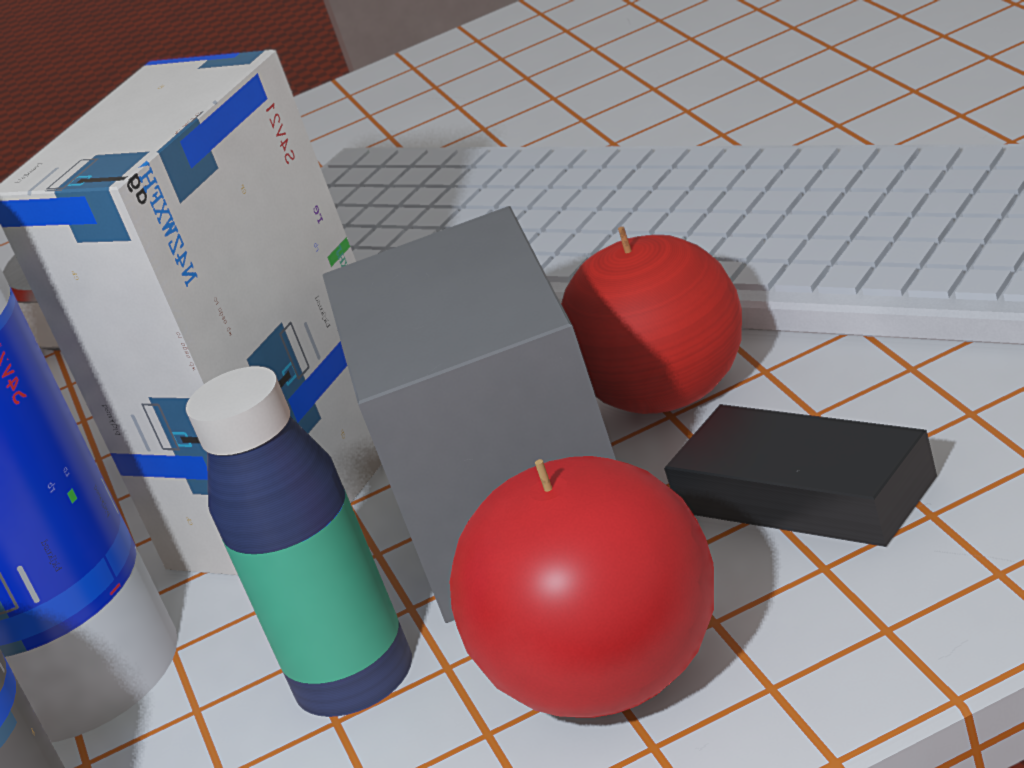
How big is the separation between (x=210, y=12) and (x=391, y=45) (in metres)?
0.707

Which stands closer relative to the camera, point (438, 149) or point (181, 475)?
point (181, 475)

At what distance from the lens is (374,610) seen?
66.2 centimetres

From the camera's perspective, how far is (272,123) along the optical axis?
2.415ft

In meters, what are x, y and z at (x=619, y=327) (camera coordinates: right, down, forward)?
(0.039, -0.021, 0.733)

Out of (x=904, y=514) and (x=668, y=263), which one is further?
(x=668, y=263)

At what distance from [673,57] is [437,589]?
0.458m

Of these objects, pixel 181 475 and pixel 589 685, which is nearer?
pixel 589 685

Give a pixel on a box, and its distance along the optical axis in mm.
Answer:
(462, 374), 653 mm

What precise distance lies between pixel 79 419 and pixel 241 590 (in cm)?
19.4

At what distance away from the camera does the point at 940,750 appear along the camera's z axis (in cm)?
58.9

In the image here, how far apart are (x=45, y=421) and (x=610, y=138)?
1.343ft

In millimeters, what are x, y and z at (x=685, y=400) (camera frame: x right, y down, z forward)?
(65, 6, 750)

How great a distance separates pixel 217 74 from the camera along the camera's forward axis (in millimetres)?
731

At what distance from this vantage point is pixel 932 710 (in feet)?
1.937

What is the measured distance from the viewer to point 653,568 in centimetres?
59.3

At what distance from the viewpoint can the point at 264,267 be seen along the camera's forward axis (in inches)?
28.86

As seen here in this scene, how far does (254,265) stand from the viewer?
72.8 cm

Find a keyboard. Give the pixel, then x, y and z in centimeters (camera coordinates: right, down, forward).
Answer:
(750, 211), at (10.2, -7.4, 85.8)
